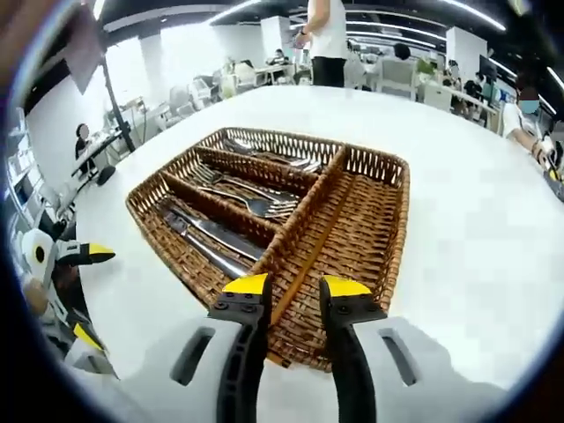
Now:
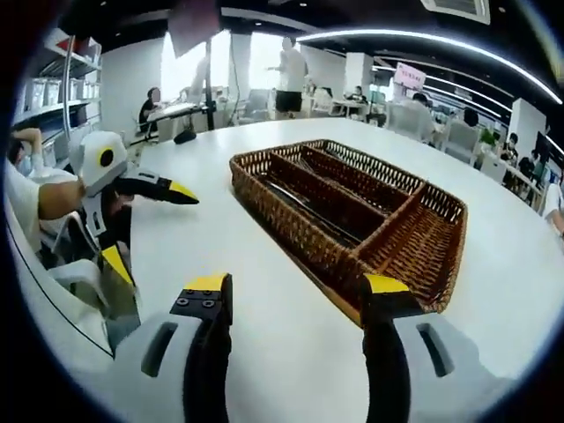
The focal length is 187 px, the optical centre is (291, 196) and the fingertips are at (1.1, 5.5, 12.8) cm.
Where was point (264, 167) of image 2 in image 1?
[165, 189]
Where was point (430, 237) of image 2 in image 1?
[363, 219]
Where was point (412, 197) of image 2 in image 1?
[323, 177]
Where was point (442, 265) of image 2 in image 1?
[385, 254]
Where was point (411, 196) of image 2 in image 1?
[322, 175]
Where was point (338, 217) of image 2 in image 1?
[236, 230]
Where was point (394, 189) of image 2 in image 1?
[302, 170]
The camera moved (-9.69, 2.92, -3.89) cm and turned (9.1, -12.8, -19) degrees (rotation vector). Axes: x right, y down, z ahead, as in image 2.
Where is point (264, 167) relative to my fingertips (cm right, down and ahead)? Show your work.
In image 1: (165, 189)
Lens distortion: too large to triangulate
Estimated depth ≈ 35.9 cm
Right of the camera = (x - centre x) × depth / focal length = (264 - 291) × 35.9 / 187 = -5.2 cm
Down from the camera = (y - centre y) × depth / focal length = (167 - 196) × 35.9 / 187 = -5.6 cm
Offset = (right, down, depth) - fingertips = (-5.2, -5.6, 35.9) - (1.1, 5.5, 12.8) = (-6.3, -11.1, 23.1) cm
Between the fingers? no
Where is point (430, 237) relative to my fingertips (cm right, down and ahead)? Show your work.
In image 1: (363, 219)
Lens distortion: too large to triangulate
Estimated depth ≈ 21.8 cm
Right of the camera ≈ 20.7 cm
Down from the camera ≈ 6.1 cm
Offset = (right, down, depth) - fingertips = (20.7, 6.1, 21.8) - (1.1, 5.5, 12.8) = (19.6, 0.6, 9.0) cm
Between the fingers? no
